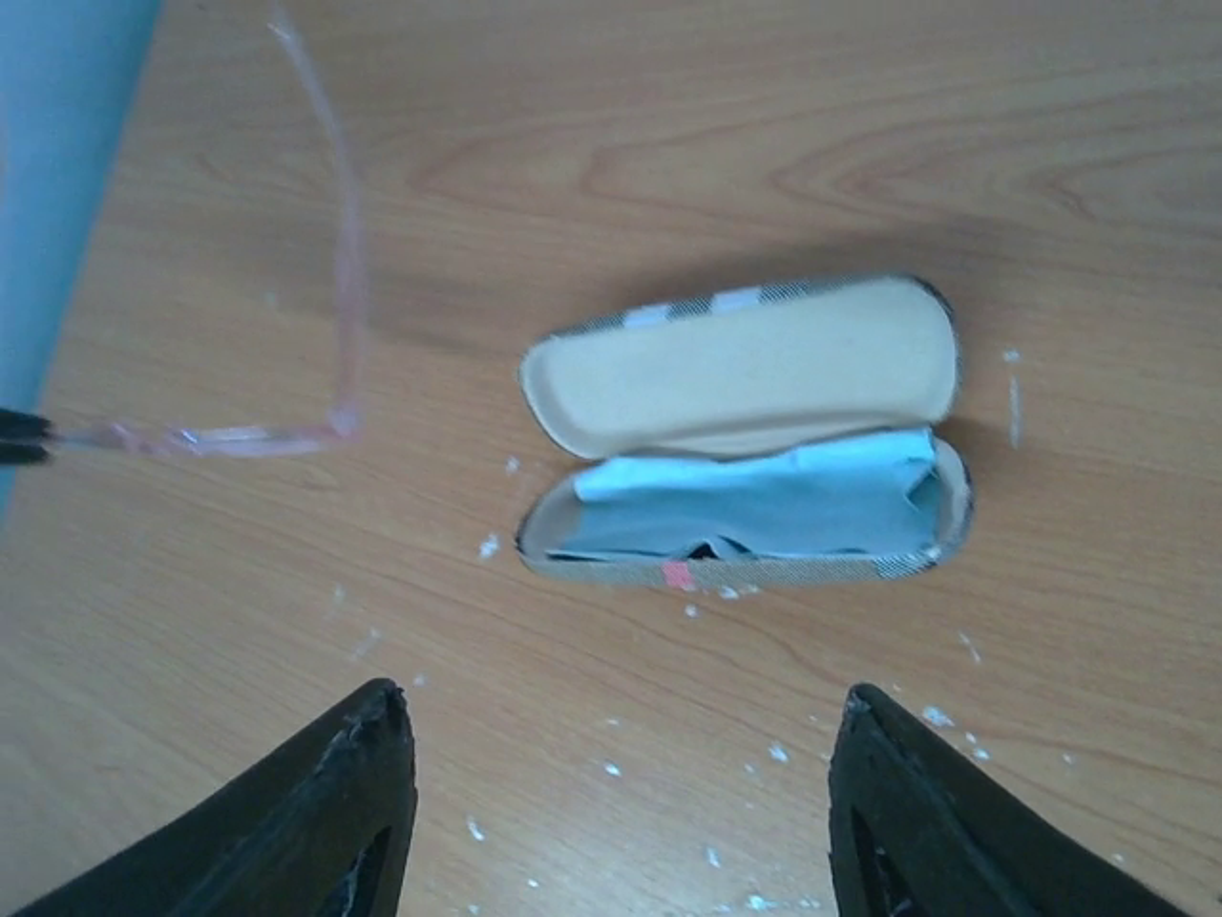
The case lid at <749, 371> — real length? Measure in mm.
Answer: 159 millimeters
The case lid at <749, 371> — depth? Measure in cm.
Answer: 27.9 centimeters
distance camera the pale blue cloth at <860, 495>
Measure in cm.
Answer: 25.5 centimeters
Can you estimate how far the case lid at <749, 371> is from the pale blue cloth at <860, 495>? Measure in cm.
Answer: 6.1 centimeters
